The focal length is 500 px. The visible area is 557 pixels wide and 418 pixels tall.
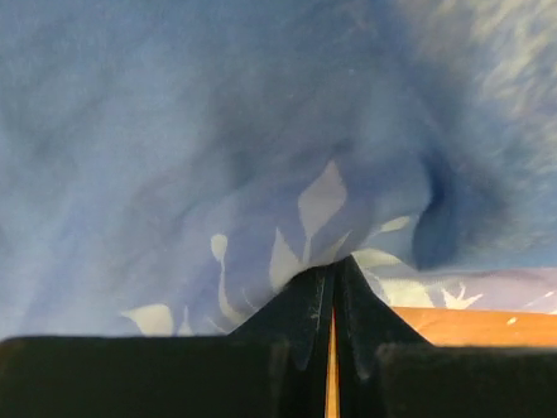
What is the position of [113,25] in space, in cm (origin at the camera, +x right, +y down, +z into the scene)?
(-3.3, -3.7, 10.3)

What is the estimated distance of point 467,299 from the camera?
15.3cm

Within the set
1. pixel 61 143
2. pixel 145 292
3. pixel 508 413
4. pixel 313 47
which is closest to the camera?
pixel 508 413

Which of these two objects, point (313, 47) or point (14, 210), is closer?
point (313, 47)

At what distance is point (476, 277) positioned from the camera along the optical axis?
14.3 cm

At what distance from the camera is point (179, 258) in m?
0.141

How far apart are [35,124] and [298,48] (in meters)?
0.063

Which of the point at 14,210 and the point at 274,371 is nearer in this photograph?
the point at 274,371

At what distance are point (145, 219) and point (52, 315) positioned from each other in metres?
0.049

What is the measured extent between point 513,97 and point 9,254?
131 millimetres

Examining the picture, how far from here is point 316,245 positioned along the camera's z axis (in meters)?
0.127

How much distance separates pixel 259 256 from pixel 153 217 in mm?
29

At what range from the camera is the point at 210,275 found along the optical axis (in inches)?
5.57

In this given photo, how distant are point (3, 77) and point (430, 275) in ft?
0.383

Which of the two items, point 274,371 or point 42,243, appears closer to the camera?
point 274,371

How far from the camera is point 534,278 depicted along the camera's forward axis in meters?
0.147

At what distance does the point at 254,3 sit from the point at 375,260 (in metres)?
0.072

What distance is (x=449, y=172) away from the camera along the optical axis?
0.330 ft

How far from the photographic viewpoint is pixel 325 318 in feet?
0.312

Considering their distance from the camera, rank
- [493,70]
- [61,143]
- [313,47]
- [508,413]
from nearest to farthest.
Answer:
1. [508,413]
2. [493,70]
3. [313,47]
4. [61,143]

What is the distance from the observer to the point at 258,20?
3.86 inches

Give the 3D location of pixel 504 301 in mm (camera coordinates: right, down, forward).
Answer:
(74, 30, 154)

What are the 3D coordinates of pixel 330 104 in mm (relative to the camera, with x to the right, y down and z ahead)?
(11, -23, 107)
